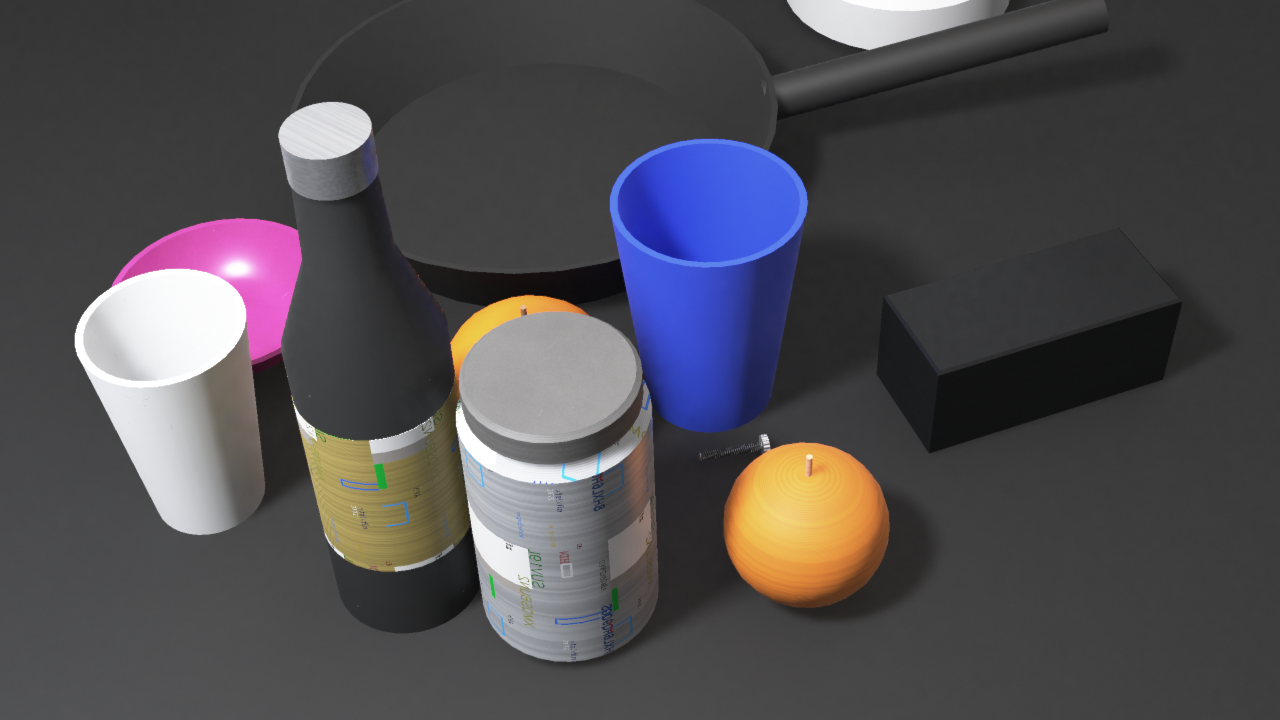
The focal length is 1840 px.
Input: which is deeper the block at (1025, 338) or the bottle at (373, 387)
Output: Probably the block.
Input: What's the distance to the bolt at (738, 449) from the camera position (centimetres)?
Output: Estimated at 79.3 cm.
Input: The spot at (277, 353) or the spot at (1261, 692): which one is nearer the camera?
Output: It's the spot at (1261, 692).
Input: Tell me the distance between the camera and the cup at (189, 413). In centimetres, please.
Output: That's 71.5 cm.
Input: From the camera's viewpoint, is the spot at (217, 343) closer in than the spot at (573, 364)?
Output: No.
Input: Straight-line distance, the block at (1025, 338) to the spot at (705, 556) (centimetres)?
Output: It comes to 16.3 cm.
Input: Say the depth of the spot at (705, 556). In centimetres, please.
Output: Estimated at 76.0 cm.
